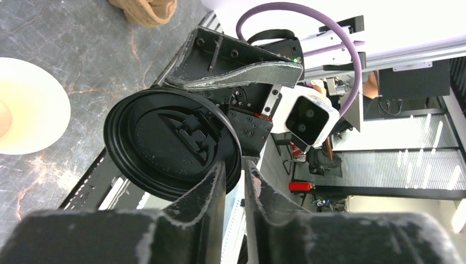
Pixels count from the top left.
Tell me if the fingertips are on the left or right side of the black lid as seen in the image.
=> Right
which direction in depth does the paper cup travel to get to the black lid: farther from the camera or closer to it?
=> Closer
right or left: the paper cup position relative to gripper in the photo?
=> Left
